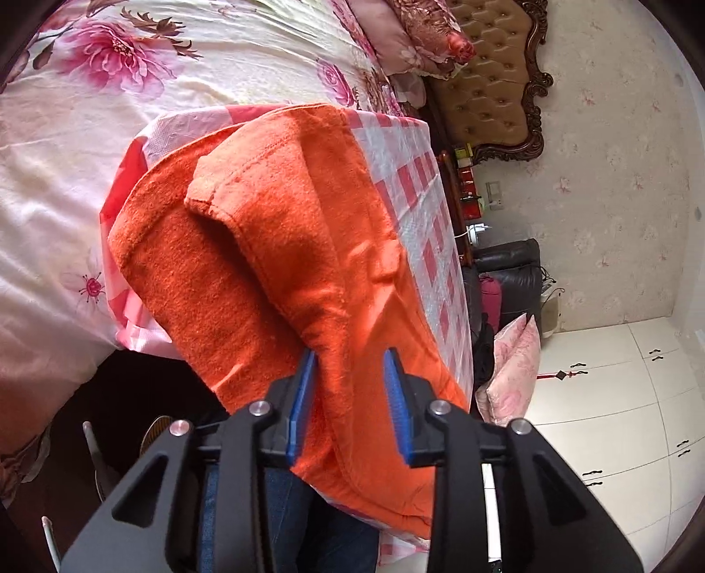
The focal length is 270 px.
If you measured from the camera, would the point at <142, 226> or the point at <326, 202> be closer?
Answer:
The point at <142, 226>
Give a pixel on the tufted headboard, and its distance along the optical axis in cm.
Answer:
<493, 88>, 100.3 cm
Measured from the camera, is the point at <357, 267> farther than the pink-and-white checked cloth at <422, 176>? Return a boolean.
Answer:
False
